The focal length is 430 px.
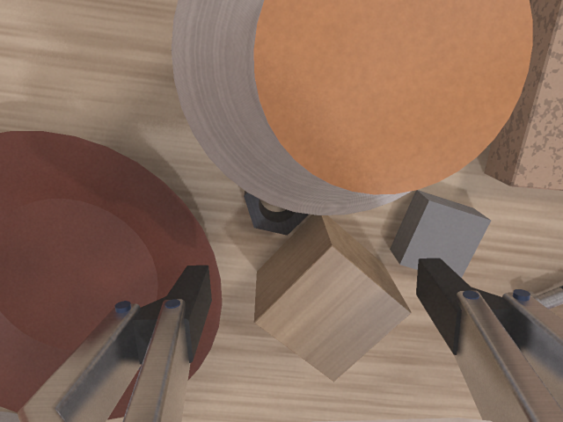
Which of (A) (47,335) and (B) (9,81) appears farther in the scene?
(A) (47,335)

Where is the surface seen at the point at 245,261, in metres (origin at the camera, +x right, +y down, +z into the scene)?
(-0.017, 0.024, 0.203)

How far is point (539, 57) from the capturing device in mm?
158

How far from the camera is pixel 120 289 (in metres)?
0.20

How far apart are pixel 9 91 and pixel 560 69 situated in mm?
215

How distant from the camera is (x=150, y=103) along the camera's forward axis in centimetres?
17.8

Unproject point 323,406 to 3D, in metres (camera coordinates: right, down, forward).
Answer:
(0.023, 0.107, 0.233)

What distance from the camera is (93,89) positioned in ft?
0.58

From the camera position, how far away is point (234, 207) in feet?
0.64

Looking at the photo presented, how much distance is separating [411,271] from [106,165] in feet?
0.48

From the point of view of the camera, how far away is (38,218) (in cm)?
18.9

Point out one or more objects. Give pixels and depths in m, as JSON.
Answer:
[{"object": "cube", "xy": [326, 297], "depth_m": 0.161}, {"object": "block", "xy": [439, 232], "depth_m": 0.183}, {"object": "nut", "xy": [271, 217], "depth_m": 0.187}, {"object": "bottle", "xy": [347, 92], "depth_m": 0.047}, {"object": "plate", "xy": [84, 252], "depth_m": 0.195}]

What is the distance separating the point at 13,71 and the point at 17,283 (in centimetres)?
9.5

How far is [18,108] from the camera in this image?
6.97 inches

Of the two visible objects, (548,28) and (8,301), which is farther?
(8,301)

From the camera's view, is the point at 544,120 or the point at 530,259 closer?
the point at 544,120

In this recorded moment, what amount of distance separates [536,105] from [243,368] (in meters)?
0.18

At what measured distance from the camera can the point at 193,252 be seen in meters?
0.18
